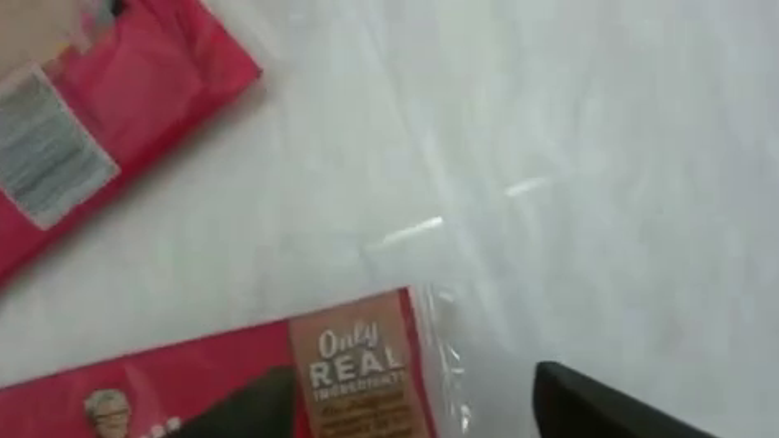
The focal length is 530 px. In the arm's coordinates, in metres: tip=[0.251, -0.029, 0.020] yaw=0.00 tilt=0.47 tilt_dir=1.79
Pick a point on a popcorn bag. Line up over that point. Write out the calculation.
Popcorn bag: pixel (60, 435)
Going straight down, the gripper lands at: (413, 379)
Error right in the image ≈ -0.083 m
Error up in the image ≈ -0.014 m
Image right, in the arm's axes = (cos(yaw), sin(yaw)) = (cos(0.00), sin(0.00)) = (1.000, 0.000)
Image up, in the arm's axes = (-sin(yaw), cos(yaw)) = (0.000, 1.000)
Move = error right · image right + error up · image up = -0.083 · (1.000, 0.000) + (-0.014) · (0.000, 1.000) = (-0.083, -0.014) m
Goal = tip + move = (0.251, -0.029) + (-0.083, -0.014) = (0.168, -0.043) m
Length of the move = √((-0.083)² + (-0.014)²) = 0.084 m
Lined up before the move (within 0.02 m)? 0.084 ≥ 0.02, so no
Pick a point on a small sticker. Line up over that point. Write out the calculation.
Small sticker: pixel (353, 356)
Going straight down, the gripper lands at: (413, 379)
Error right in the image ≈ -0.014 m
Error up in the image ≈ 0.005 m
Image right, in the arm's axes = (cos(yaw), sin(yaw)) = (cos(0.00), sin(0.00)) = (1.000, 0.000)
Image up, in the arm's axes = (-sin(yaw), cos(yaw)) = (0.000, 1.000)
Move = error right · image right + error up · image up = -0.014 · (1.000, 0.000) + 0.005 · (0.000, 1.000) = (-0.014, 0.005) m
Goal = tip + move = (0.251, -0.029) + (-0.014, 0.005) = (0.237, -0.024) m
Length of the move = √((-0.014)² + 0.005²) = 0.015 m
Lined up before the move (within 0.02 m)? 0.015 < 0.02, so yes
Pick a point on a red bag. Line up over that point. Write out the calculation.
Red bag: pixel (23, 152)
Going straight down, the gripper lands at: (413, 379)
Error right in the image ≈ -0.098 m
Error up in the image ≈ 0.056 m
Image right, in the arm's axes = (cos(yaw), sin(yaw)) = (cos(0.00), sin(0.00)) = (1.000, 0.000)
Image up, in the arm's axes = (-sin(yaw), cos(yaw)) = (0.000, 1.000)
Move = error right · image right + error up · image up = -0.098 · (1.000, 0.000) + 0.056 · (0.000, 1.000) = (-0.098, 0.056) m
Goal = tip + move = (0.251, -0.029) + (-0.098, 0.056) = (0.153, 0.027) m
Length of the move = √((-0.098)² + 0.056²) = 0.113 m
Lined up before the move (within 0.02 m)? 0.113 ≥ 0.02, so no
